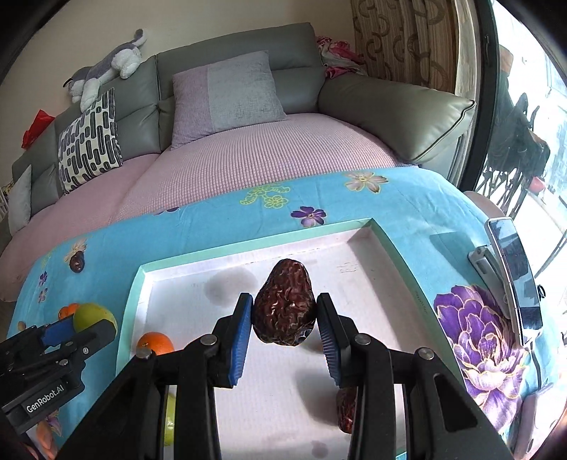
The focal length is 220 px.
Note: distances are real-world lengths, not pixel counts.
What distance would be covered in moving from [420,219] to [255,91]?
655 millimetres

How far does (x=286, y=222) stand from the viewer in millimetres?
297

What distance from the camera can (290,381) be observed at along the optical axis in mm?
156

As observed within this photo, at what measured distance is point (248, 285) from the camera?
23.1cm

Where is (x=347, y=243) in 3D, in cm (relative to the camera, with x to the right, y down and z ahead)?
(8.0, 0.0, 25.7)

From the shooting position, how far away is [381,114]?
1.563ft

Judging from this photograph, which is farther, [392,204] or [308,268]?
[392,204]

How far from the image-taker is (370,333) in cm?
17.6

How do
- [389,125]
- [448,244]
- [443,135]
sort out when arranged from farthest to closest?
[389,125], [443,135], [448,244]

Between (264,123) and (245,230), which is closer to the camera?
(245,230)

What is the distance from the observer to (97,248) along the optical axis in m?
0.313

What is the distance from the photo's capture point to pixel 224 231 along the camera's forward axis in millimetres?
298

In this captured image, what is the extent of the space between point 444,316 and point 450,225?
0.161 m

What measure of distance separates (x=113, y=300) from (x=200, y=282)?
14.8cm

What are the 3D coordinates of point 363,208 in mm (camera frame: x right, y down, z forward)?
(119, -51, 300)

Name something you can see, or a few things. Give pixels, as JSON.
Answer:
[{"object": "dark-framed glass door", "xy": [492, 105]}]

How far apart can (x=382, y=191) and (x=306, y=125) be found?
37.4 centimetres

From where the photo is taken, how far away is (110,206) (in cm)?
48.4
